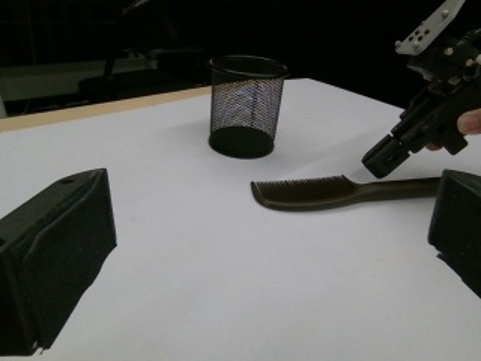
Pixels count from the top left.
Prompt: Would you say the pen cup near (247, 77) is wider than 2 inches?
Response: Yep

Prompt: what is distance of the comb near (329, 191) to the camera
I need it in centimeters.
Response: About 33.0 centimeters

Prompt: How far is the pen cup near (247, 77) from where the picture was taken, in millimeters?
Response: About 330 millimeters

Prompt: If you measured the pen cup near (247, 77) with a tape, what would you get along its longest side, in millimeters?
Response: About 126 millimeters

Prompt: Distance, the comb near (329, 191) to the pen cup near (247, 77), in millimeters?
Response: About 143 millimeters

